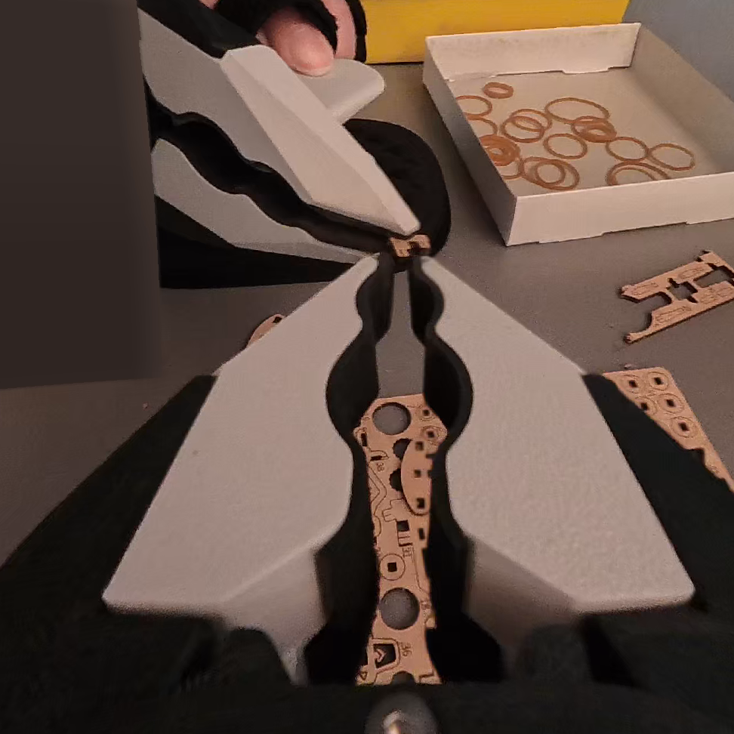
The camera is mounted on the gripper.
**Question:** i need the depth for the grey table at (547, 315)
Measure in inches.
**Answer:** 11.5

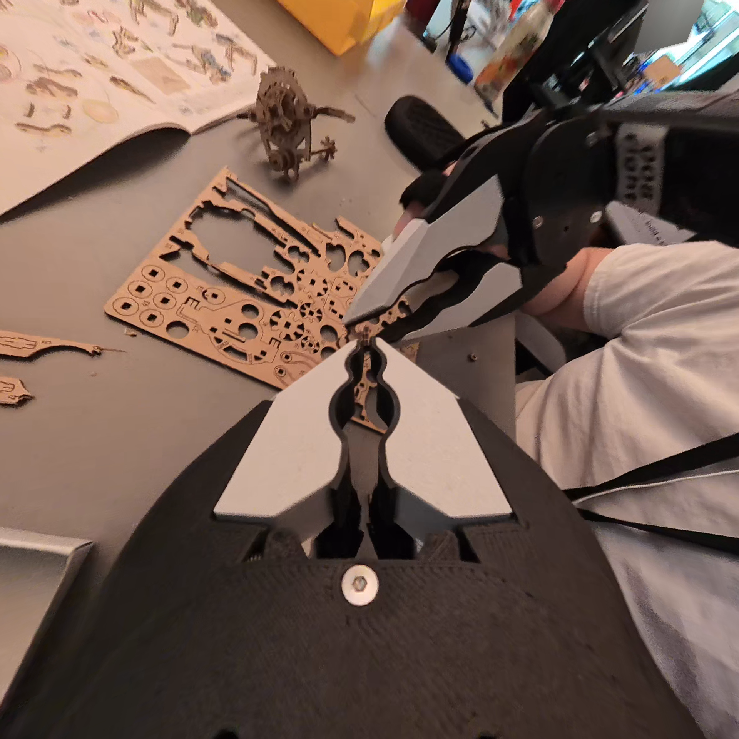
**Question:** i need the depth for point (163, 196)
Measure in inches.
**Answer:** 7.5

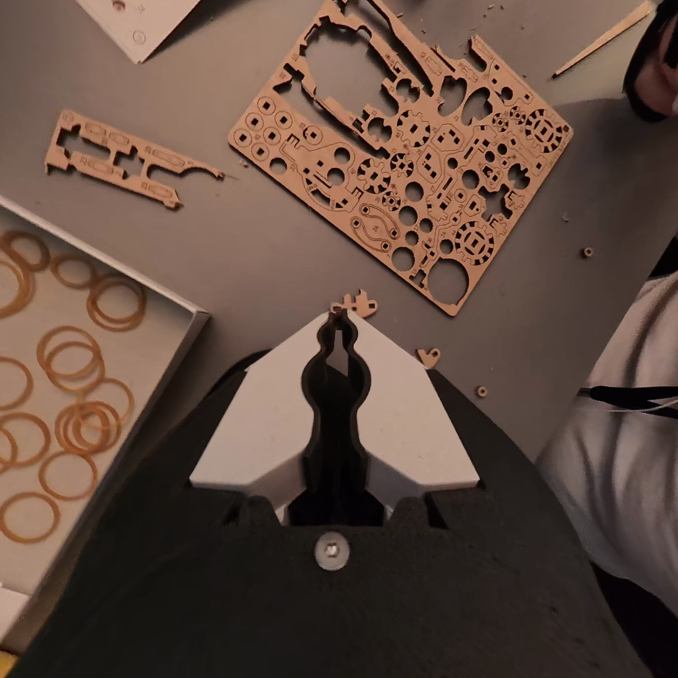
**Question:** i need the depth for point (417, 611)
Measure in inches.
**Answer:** 1.7

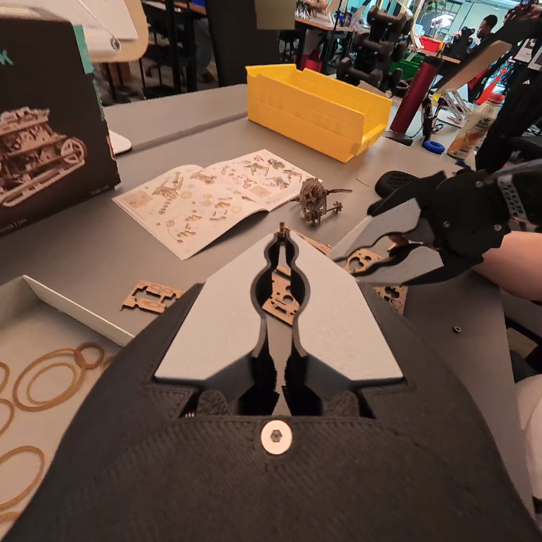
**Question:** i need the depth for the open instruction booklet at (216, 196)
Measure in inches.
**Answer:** 13.8

